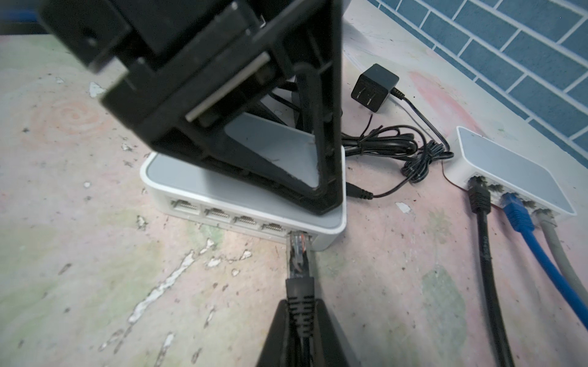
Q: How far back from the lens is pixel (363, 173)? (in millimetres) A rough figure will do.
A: 172 millimeters
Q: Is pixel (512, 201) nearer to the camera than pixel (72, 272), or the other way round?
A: pixel (72, 272)
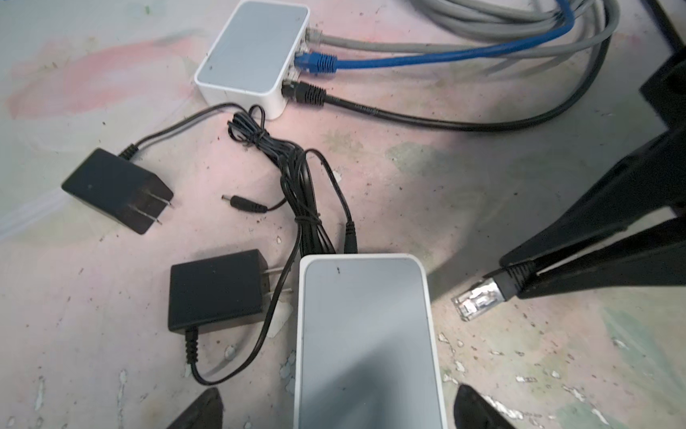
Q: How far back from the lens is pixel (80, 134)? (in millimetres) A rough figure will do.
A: 226 millimeters
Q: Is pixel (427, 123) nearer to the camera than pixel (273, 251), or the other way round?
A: pixel (273, 251)
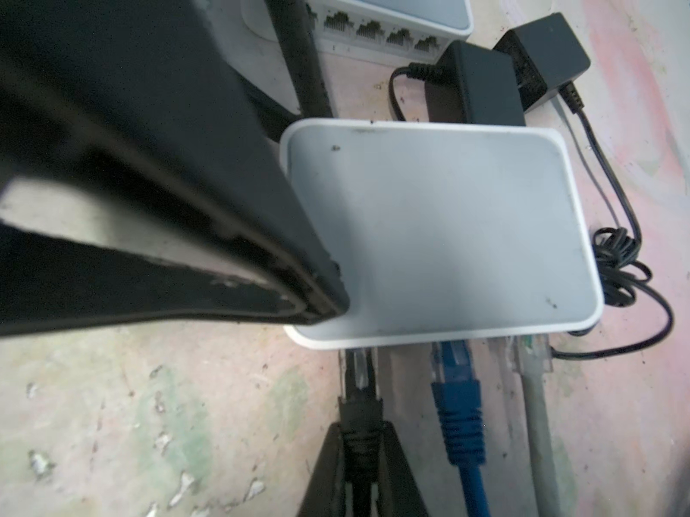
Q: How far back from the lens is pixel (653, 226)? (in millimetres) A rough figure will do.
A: 189 millimeters
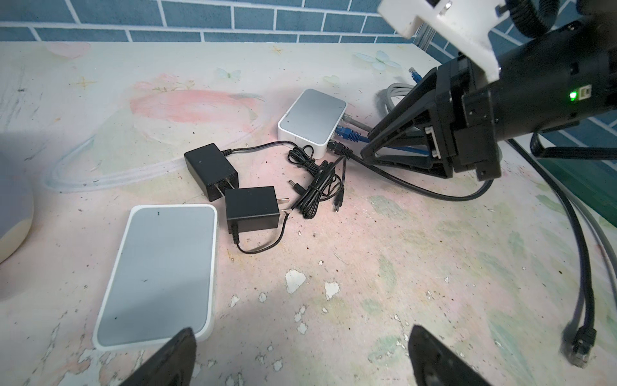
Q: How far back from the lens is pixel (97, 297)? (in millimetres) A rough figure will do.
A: 168 millimeters
